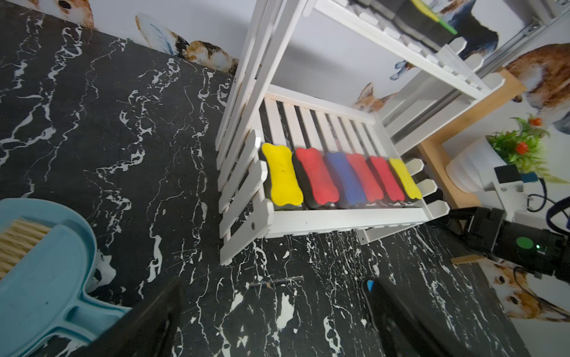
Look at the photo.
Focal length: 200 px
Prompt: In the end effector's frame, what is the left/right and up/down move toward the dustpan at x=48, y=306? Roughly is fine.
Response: left: 21 centimetres and down: 10 centimetres

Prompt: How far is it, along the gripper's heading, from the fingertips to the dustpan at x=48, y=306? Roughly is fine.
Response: 5 centimetres

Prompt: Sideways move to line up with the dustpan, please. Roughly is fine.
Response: left: 21 centimetres

